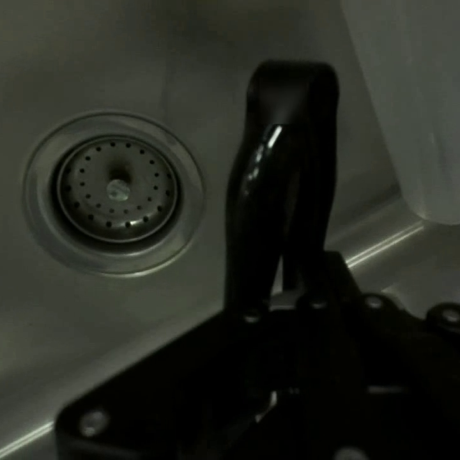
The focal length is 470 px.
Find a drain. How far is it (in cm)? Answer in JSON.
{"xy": [117, 193], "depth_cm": 31.6}
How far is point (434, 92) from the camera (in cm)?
22.0
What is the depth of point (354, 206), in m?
0.334
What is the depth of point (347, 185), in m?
0.324
